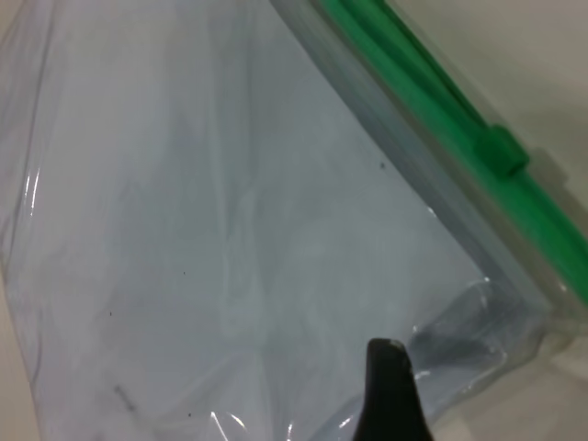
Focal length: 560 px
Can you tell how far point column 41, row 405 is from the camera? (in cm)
about 26.7 centimeters
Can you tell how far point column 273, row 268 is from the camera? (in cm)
about 18.7 centimeters
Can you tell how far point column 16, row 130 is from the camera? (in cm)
about 30.5 centimeters
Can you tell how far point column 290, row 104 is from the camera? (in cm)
about 18.9 centimeters
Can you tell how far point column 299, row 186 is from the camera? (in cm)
about 18.3 centimeters
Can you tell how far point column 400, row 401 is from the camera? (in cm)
about 9.7 centimeters
